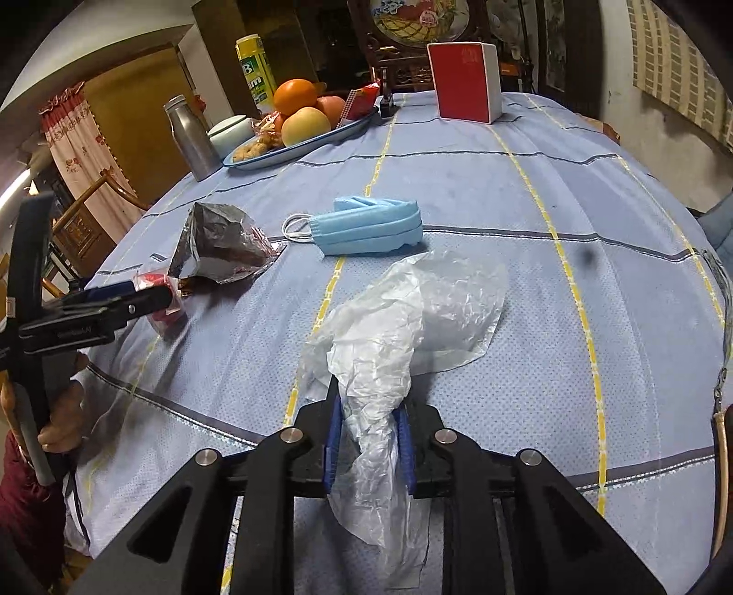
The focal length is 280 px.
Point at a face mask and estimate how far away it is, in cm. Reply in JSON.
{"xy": [371, 224], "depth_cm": 16.6}
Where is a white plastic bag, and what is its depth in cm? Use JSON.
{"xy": [412, 321], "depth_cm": 11.0}
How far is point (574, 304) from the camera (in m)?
0.125
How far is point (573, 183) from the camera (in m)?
0.193
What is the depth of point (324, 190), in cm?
26.1
